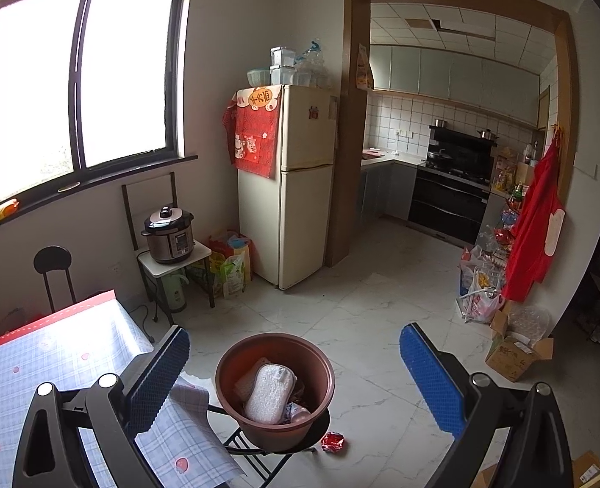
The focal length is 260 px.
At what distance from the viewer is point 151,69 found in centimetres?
120.8

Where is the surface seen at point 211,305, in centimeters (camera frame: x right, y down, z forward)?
(-59.3, 40.8, 165.0)

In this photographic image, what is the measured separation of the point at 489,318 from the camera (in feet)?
5.018

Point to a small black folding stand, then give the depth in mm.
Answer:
[320,431], 606 mm

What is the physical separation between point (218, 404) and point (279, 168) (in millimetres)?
1312

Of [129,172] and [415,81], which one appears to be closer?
[129,172]

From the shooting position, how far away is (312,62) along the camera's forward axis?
1328 mm

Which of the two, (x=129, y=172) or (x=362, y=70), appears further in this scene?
(x=362, y=70)

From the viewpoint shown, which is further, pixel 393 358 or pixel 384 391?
pixel 393 358

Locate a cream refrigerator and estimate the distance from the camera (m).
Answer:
(294, 181), 1.530 m

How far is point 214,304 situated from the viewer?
169.1 cm

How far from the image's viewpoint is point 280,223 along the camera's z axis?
5.318ft

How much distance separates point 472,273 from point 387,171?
5.329ft

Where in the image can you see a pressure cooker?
(167, 236)

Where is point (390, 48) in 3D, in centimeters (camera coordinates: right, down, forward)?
(118.1, -251.6, 250.9)

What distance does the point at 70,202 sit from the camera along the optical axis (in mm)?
1001

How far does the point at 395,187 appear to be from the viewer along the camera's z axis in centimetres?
301.5

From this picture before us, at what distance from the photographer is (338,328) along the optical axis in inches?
61.95

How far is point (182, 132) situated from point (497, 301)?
2.451 meters

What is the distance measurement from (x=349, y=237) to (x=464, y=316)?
3.943ft

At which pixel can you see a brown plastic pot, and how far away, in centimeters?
(230, 376), 54.2 centimeters
